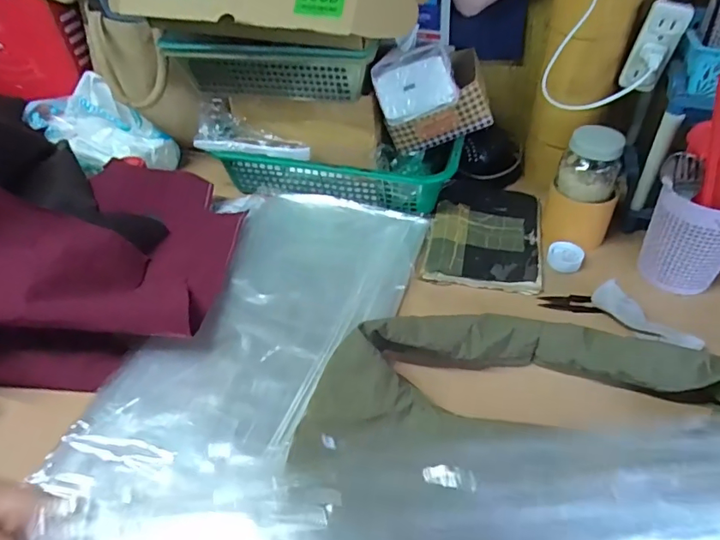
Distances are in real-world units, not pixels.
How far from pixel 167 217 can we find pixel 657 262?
61.3 centimetres

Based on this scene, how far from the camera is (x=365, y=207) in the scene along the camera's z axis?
668 millimetres

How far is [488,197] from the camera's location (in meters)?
0.71

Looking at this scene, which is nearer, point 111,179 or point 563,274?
point 563,274

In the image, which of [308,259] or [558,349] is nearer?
[558,349]

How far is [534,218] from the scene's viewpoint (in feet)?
2.19

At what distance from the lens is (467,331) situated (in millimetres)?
459

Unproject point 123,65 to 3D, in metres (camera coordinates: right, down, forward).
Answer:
(-0.331, -0.287, 0.716)

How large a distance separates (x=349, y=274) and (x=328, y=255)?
0.141 ft

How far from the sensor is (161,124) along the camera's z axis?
759mm

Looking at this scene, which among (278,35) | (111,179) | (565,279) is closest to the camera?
(278,35)

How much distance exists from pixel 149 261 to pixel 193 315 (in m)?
0.14

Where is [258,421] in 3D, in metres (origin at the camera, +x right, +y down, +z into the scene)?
(-0.090, 0.136, 0.450)

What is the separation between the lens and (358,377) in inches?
16.84

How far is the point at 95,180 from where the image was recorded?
26.59 inches

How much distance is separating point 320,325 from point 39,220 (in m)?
0.31

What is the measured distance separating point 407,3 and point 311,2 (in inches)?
3.78

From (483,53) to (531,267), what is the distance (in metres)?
0.34

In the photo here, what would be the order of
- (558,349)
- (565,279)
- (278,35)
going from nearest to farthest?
1. (558,349)
2. (278,35)
3. (565,279)

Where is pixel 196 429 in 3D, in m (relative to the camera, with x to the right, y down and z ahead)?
(-0.144, 0.142, 0.448)

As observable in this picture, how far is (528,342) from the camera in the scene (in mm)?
459

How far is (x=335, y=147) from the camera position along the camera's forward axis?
672 millimetres

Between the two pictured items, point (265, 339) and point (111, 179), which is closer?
point (265, 339)
